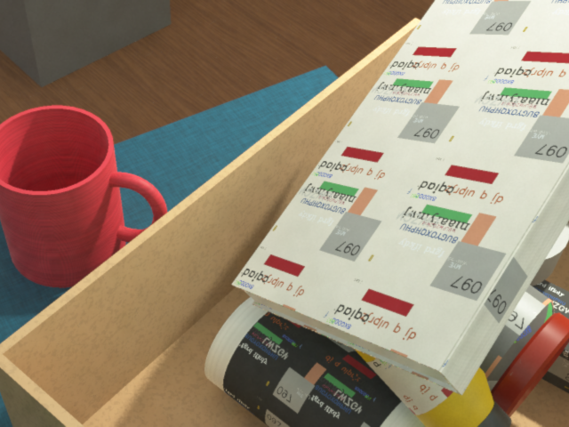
The mug at (65, 217) — depth, in cm? -> Depth: 56.9 centimeters.
Which of the two, the point at (124, 42) or the point at (553, 68), is further from the camera? -> I'd go with the point at (124, 42).
How far does the point at (196, 334) lie from the point of view of this shot, in cm? -> Looks like 59.5 centimeters.
